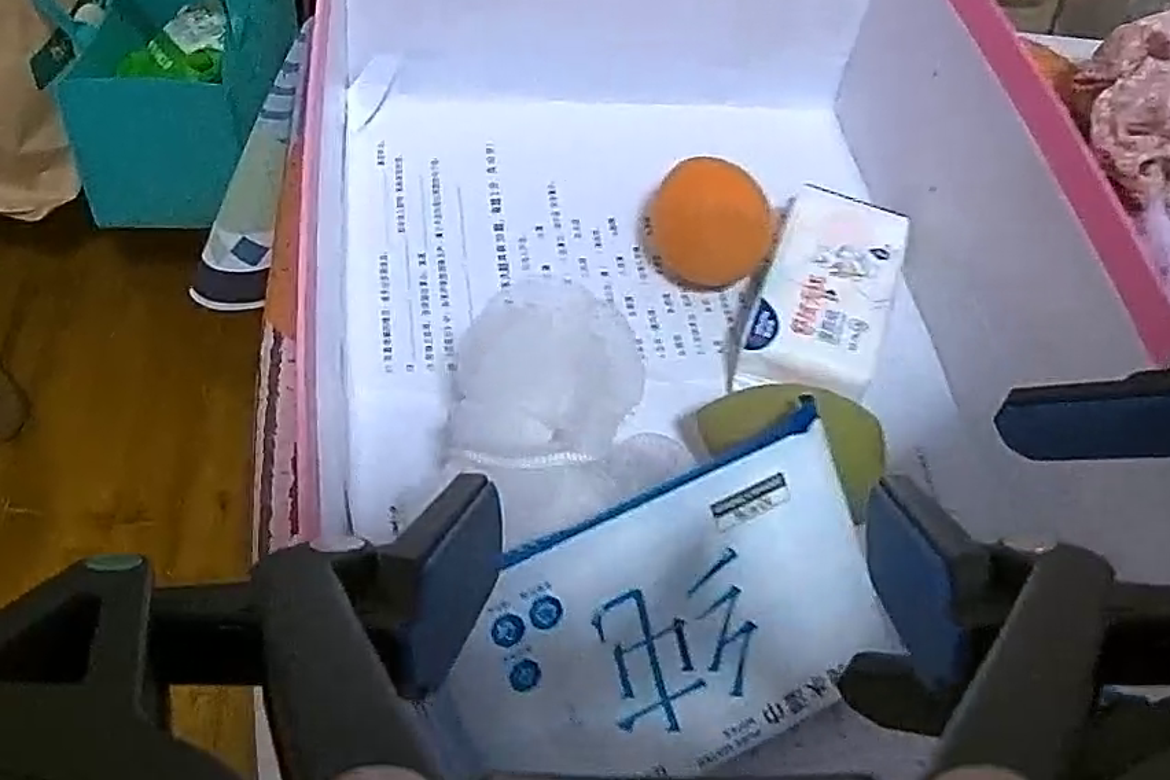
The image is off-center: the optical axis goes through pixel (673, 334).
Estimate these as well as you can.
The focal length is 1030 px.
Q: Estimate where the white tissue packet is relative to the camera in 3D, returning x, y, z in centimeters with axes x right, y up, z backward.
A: [5.1, -1.1, -33.2]
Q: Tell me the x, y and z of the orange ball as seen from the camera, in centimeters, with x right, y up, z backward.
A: [1.3, 1.1, -33.2]
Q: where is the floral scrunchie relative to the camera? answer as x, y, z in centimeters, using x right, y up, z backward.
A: [20.9, 6.9, -40.4]
